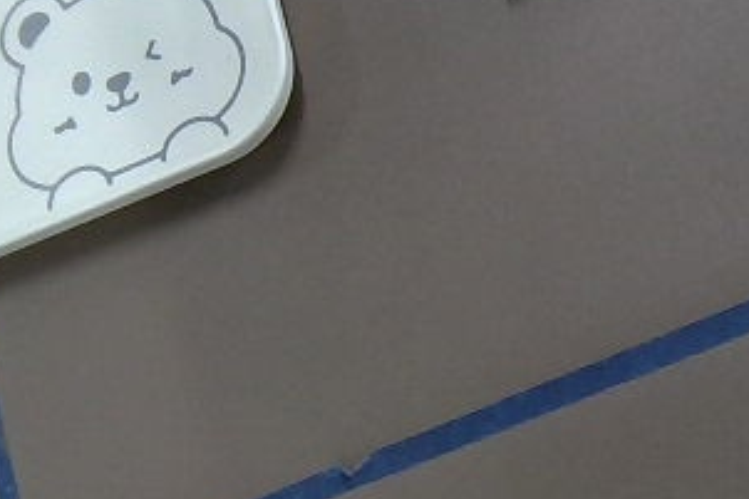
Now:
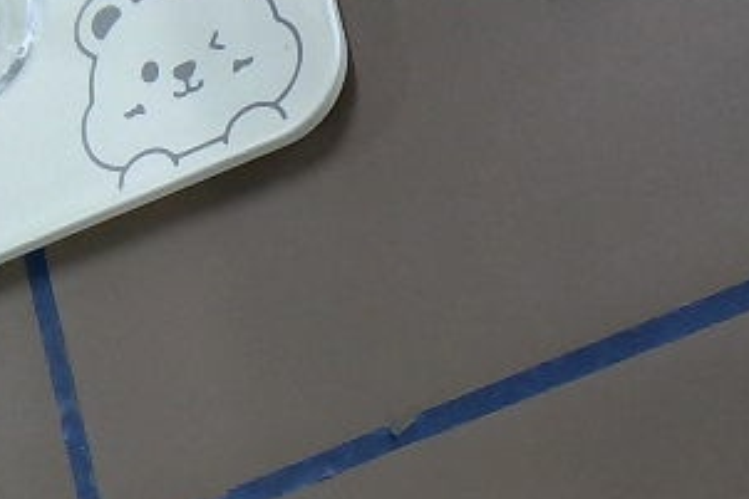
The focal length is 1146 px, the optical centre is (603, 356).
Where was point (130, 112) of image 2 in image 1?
[60, 127]
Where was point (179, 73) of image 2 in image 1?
[113, 85]
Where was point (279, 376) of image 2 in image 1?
[222, 411]
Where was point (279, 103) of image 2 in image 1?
[220, 117]
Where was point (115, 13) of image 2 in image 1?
[43, 20]
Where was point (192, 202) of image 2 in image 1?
[127, 224]
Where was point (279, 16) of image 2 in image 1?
[220, 24]
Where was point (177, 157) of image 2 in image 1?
[111, 175]
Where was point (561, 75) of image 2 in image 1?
[524, 90]
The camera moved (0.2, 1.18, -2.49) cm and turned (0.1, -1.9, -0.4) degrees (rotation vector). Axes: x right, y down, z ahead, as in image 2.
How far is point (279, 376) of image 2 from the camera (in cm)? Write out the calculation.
Same point in image 1: (222, 411)
Lens distortion: small
Without the rotation = (222, 411) rotated by (-0.1, 1.9, 0.4) degrees = (263, 410)
Disparity in y = 410 − 376 = 34 px
Pixels from centre = 410 − 356 = 54 px
Depth = (focal length × move down − pixels from centre × move ahead) / disparity = (1146 × 1.18 − 54 × (-2.49)) / 34 = (1352.28 − (-134.46)) / 34 = 1486.74 / 34 = 43.7 cm
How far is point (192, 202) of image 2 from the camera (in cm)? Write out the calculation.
Same point in image 1: (127, 224)
Lens distortion: small
Without the rotation = (127, 224) rotated by (-0.1, 1.9, 0.4) degrees = (172, 225)
Disparity in y = 225 − 202 = 23 px
Pixels from centre = 225 − 356 = -131 px
Depth = (focal length × move down − pixels from centre × move ahead) / disparity = (1146 × 1.18 − (-131) × (-2.49)) / 23 = (1352.28 − 326.19) / 23 = 1026.09 / 23 = 44.6 cm
